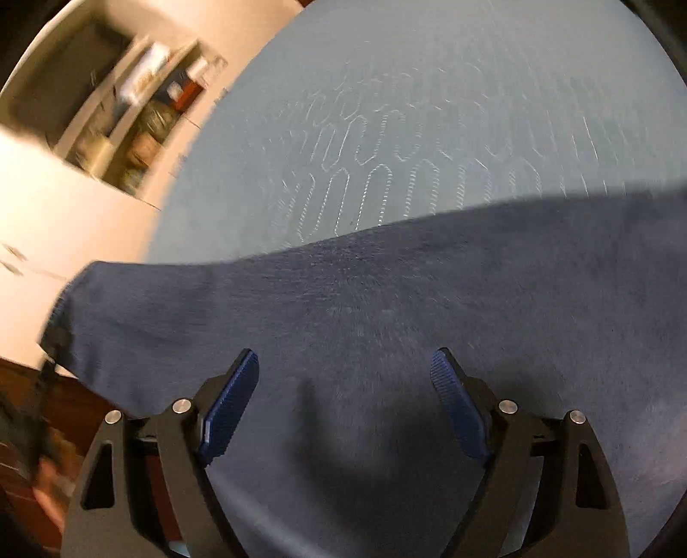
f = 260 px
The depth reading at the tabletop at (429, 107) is 17.1 cm.
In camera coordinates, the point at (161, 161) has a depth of 102.0 cm.
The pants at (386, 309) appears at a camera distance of 14.3 cm.
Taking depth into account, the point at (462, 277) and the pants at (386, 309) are 4.5 cm apart.
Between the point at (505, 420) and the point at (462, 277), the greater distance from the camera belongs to the point at (462, 277).
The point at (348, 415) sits 13.5 cm from the camera.
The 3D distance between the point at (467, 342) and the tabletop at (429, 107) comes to 17.9 cm.
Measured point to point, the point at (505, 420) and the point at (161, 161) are 154.4 cm apart.
